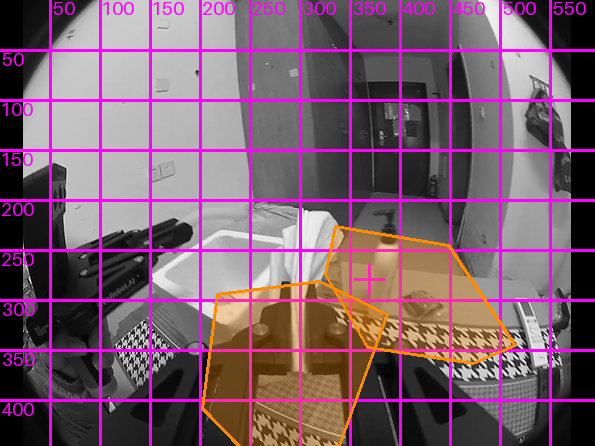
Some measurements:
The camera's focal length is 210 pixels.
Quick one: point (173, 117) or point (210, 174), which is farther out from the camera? point (210, 174)
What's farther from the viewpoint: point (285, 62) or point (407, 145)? point (407, 145)
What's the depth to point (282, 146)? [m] 1.40 metres
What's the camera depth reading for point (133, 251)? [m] 0.12 metres
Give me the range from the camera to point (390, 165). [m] 3.29 metres
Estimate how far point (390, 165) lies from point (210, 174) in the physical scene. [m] 3.10 metres
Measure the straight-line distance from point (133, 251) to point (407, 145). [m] 3.80 metres
